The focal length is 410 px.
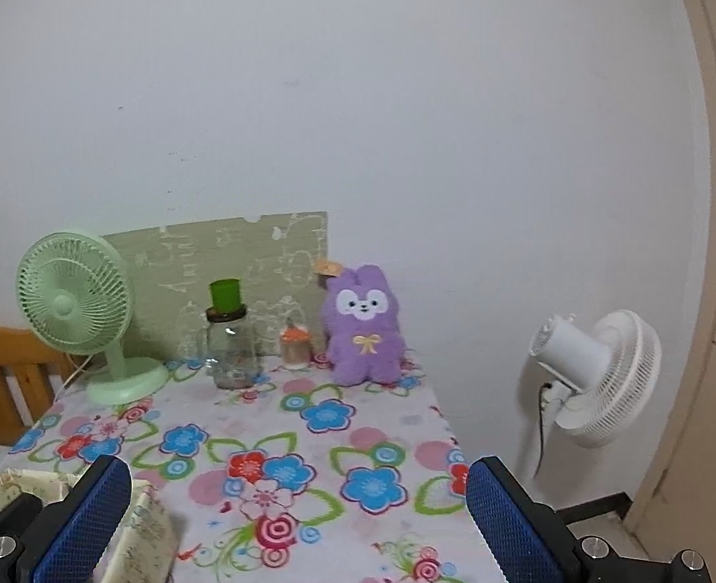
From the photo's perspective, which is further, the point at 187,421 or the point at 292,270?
the point at 292,270

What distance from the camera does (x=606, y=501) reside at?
1.111 metres

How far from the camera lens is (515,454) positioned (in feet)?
3.158

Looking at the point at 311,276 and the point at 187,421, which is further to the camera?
the point at 311,276

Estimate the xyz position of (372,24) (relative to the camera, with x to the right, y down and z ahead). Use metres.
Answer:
(0.048, -0.521, 0.666)

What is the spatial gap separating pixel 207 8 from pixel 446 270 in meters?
0.712

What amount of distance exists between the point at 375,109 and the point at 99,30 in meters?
0.594

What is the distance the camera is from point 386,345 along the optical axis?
689 millimetres

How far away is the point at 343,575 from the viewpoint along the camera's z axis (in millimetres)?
319

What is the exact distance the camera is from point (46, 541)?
0.176 feet

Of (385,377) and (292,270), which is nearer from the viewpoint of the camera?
(385,377)

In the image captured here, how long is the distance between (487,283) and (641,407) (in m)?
0.407

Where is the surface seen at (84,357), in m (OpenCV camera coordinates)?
(-0.605, 0.133, 0.747)

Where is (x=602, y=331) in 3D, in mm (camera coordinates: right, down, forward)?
(524, 65, 749)

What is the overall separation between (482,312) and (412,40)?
0.574m

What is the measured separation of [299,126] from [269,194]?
0.142 meters

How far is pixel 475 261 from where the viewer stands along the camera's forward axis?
815 mm

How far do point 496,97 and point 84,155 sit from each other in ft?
2.753

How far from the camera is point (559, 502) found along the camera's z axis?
1074 mm

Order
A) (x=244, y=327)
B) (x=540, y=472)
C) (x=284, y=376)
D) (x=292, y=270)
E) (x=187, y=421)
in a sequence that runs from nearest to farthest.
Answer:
(x=187, y=421)
(x=244, y=327)
(x=284, y=376)
(x=292, y=270)
(x=540, y=472)

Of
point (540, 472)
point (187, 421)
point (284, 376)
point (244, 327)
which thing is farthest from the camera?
point (540, 472)

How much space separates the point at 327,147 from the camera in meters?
0.726

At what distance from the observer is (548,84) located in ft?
2.398
